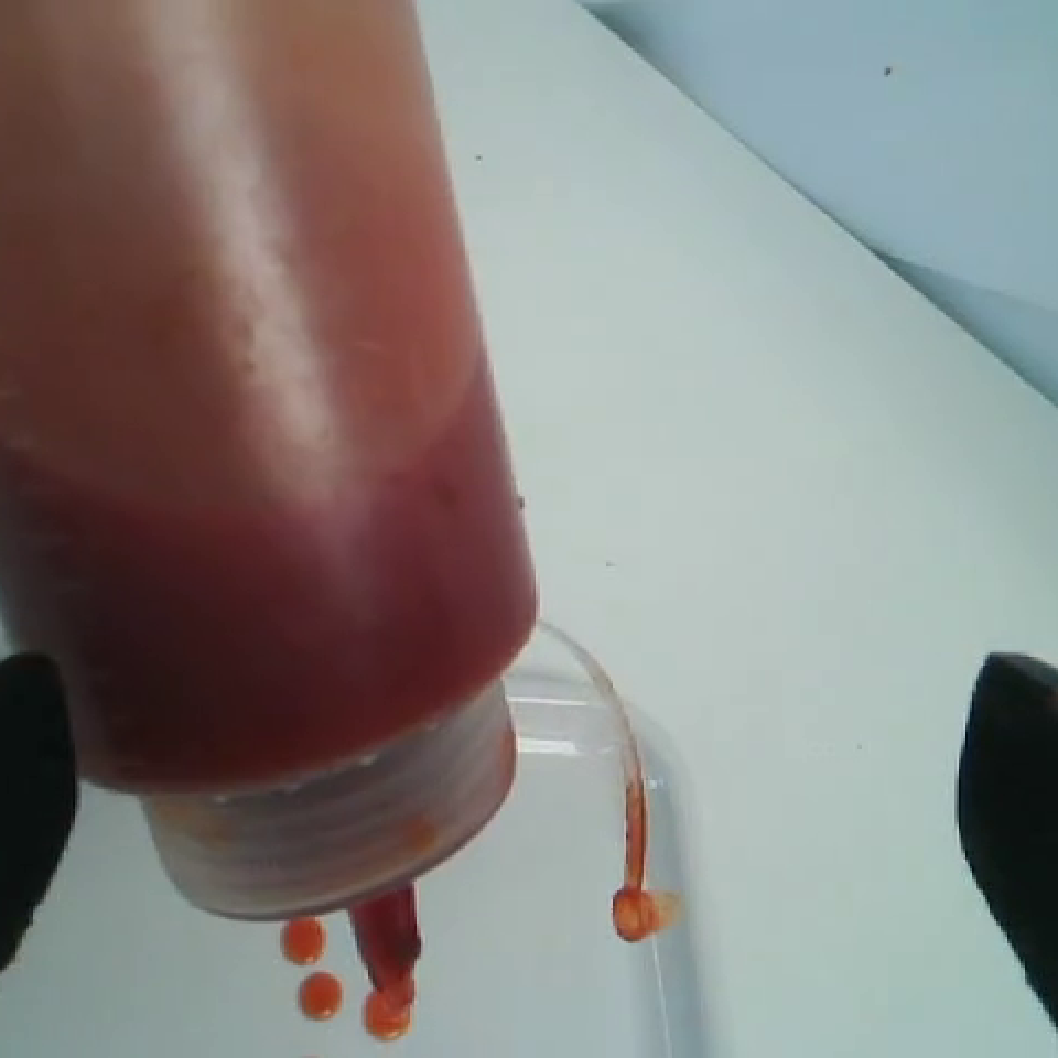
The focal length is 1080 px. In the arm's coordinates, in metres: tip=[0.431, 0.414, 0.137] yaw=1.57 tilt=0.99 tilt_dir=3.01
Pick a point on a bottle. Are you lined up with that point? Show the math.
Bottle: pixel (159, 232)
Spot straight below the gripper: (351, 1028)
Gap right in the picture: about -0.043 m
Gap up in the picture: about 0.037 m
Picture right, in the arm's axes = (cos(yaw), sin(yaw)) = (cos(1.57), sin(1.57)) = (0.001, 1.000)
Picture up, in the arm's axes = (-sin(yaw), cos(yaw)) = (-1.000, 0.001)
Move = gap right * picture right + gap up * picture up = -0.043 * (0.001, 1.000) + 0.037 * (-1.000, 0.001) = (-0.037, -0.043) m
Goal = tip + move = (0.431, 0.414) + (-0.037, -0.043) = (0.394, 0.371) m
Length of the move = sqrt((-0.037)^2 + (-0.043)^2) = 0.057 m
Lined up (within 0.02 m)? 0.057 >= 0.02, so no
